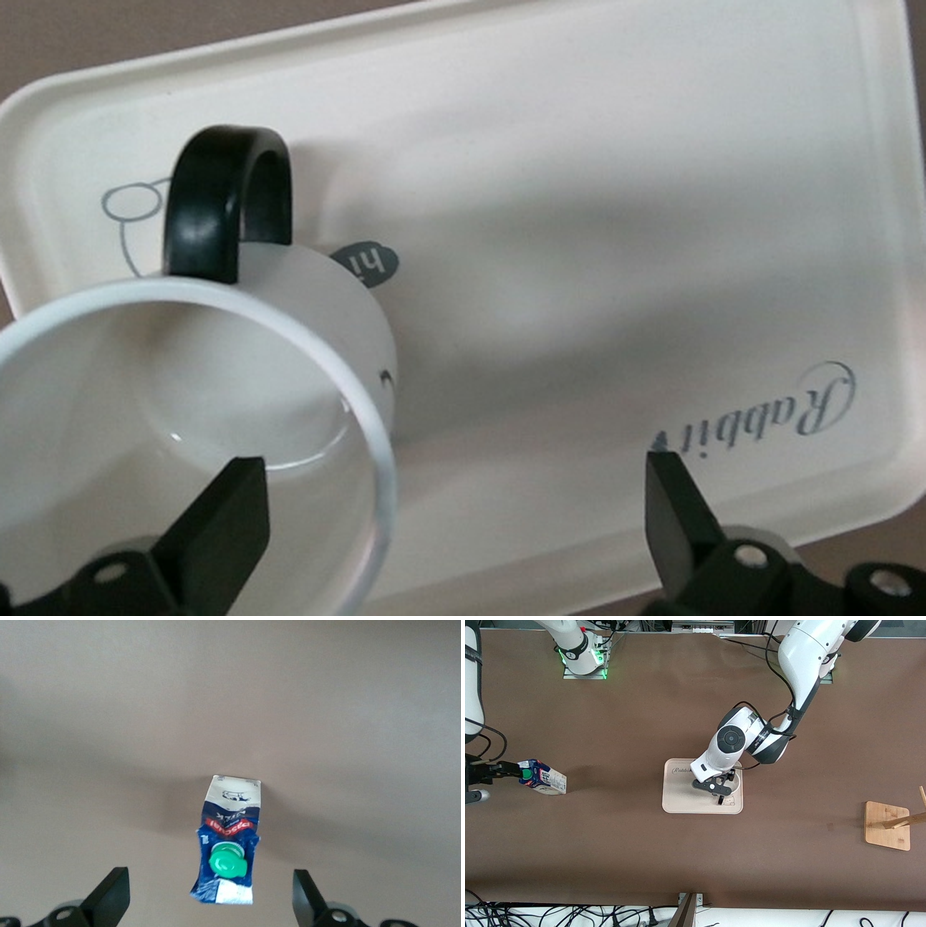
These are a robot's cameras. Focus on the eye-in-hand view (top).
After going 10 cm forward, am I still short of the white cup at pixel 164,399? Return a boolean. false
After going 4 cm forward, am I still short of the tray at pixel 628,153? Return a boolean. true
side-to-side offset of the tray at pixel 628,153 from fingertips 54 mm to the right
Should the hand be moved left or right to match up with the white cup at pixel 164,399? left
